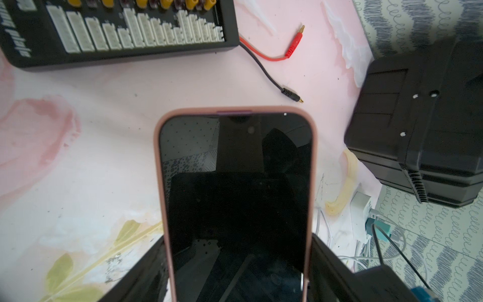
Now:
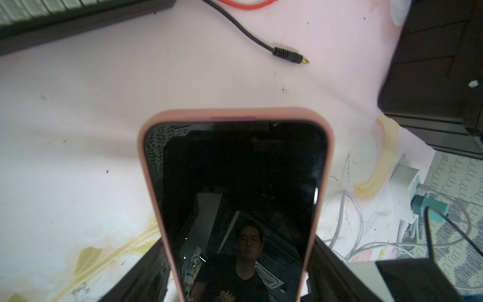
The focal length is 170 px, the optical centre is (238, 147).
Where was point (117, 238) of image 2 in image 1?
[153, 216]
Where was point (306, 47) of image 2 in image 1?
[302, 92]
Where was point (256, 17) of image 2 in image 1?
[274, 66]
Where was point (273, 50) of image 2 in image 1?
[282, 89]
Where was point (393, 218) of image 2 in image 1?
[352, 238]
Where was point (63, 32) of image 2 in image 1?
[164, 56]
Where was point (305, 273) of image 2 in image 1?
moved
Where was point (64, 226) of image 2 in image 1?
[119, 198]
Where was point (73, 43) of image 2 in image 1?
[164, 62]
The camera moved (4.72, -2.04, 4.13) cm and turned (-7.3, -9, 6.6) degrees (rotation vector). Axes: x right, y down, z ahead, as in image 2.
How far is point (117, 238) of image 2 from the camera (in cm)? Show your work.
Same point in image 1: (153, 216)
Lens distortion: small, but non-square pixels can throw off triangulation
Depth by eye ≈ 13.0 cm
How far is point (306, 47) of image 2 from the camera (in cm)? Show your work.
Same point in image 1: (302, 92)
Lens distortion: small, but non-square pixels can throw off triangulation
Depth by eye ≈ 17.6 cm
